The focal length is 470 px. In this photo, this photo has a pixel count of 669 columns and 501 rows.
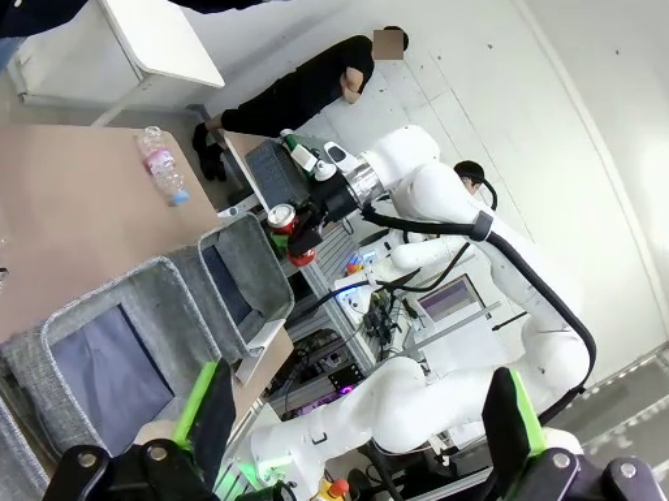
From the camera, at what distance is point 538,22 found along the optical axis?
290.6cm

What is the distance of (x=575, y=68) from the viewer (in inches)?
109.78

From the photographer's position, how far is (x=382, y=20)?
3077 mm

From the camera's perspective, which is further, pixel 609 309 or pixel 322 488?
pixel 609 309

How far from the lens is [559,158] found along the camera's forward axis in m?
3.046

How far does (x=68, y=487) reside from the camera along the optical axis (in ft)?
0.248

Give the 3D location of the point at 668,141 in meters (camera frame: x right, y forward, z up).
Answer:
(1.893, 2.159, 0.631)

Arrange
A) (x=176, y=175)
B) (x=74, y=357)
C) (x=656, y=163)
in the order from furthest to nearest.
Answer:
(x=656, y=163) > (x=176, y=175) > (x=74, y=357)

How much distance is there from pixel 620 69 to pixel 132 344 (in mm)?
2841

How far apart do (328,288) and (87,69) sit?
143.0 cm

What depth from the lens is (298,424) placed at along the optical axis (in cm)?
95.5

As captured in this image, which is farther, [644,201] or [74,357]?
[644,201]

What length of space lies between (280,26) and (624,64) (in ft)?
7.088

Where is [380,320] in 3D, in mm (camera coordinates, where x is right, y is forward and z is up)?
(216, 2174, -326)

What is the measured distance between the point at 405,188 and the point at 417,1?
2798 millimetres

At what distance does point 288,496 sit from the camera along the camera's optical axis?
839 mm

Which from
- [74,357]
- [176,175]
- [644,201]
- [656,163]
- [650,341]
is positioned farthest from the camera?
[650,341]

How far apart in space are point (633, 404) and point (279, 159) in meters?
3.042

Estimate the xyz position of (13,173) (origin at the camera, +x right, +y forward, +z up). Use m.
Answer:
(-0.456, 0.558, 0.112)

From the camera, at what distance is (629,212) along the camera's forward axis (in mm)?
2970

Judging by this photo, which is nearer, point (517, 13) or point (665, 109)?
point (665, 109)

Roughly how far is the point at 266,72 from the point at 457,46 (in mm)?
1389

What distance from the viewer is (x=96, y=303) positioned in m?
0.570
